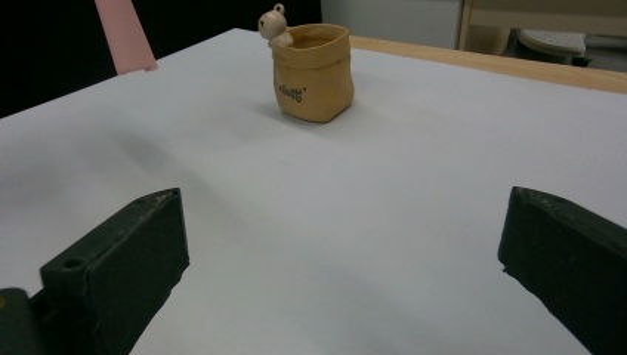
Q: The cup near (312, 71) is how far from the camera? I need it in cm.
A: 29.3 centimeters.
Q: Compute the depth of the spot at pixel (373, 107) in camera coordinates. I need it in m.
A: 0.338 meters.
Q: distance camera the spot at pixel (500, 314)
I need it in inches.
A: 6.3 inches.
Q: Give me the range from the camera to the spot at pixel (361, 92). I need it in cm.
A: 36.8 centimeters.
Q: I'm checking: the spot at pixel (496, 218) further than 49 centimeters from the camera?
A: Nope.
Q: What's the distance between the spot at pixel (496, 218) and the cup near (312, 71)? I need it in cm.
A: 19.1 centimeters.
